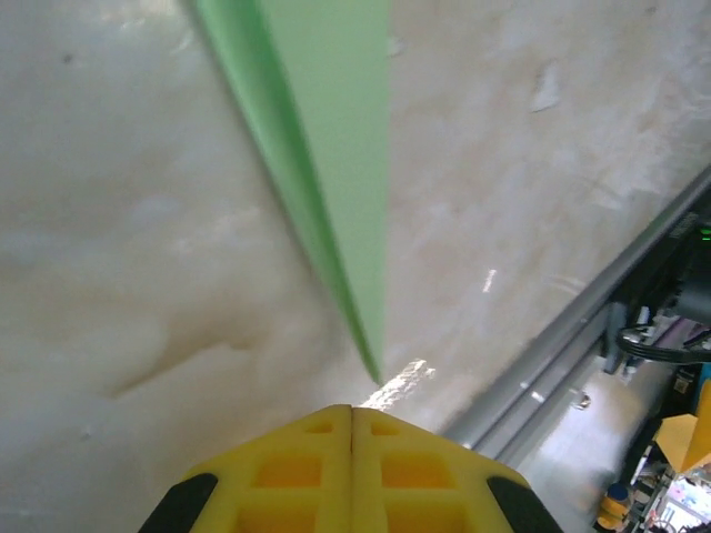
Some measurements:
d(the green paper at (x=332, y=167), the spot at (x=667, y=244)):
295 millimetres
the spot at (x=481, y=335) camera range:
147 millimetres
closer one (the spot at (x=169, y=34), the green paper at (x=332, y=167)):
the spot at (x=169, y=34)
